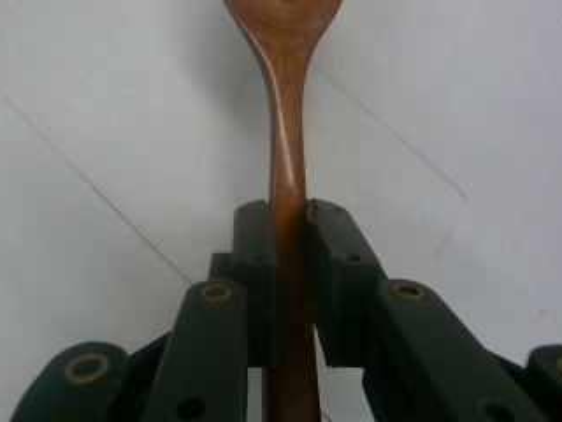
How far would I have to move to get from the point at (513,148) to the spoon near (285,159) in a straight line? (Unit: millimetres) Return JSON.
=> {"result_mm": 104}
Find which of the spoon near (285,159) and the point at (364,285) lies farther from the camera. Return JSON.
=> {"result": "spoon near (285,159)"}
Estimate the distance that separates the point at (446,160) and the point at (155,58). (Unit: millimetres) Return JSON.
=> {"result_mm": 121}
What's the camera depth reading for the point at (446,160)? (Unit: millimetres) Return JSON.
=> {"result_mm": 151}
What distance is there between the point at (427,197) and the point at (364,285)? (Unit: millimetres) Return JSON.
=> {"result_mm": 86}
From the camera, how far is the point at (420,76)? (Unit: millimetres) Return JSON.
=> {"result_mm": 155}
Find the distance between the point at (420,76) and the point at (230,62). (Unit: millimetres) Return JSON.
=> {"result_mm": 75}
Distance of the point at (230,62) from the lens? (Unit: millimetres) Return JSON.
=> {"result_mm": 150}
